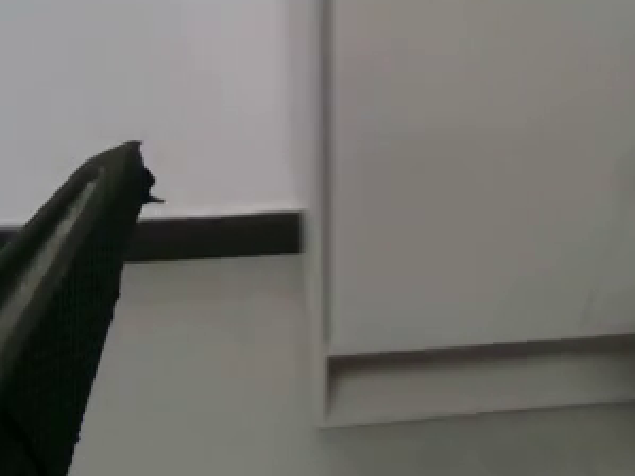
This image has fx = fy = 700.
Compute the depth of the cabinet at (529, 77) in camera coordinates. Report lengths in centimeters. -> Around 39.1 cm.
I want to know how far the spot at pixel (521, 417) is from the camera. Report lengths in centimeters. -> About 65.6 cm.
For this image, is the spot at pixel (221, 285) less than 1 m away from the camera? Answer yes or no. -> Yes.
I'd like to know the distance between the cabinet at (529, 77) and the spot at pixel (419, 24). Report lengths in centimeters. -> My estimate is 7.8 cm.
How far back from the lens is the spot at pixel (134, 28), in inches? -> It's 23.7 in away.
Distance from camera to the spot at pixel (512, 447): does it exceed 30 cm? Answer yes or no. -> Yes.
